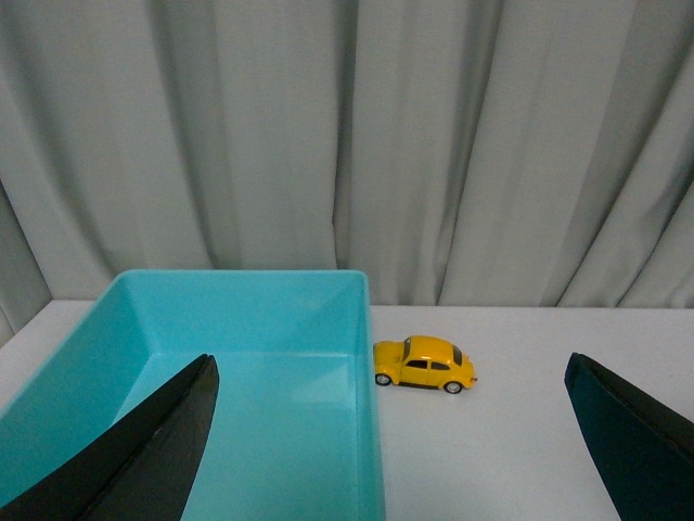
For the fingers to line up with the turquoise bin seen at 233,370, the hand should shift 125 mm to the left.
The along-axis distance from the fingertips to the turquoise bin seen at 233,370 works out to 256 mm.
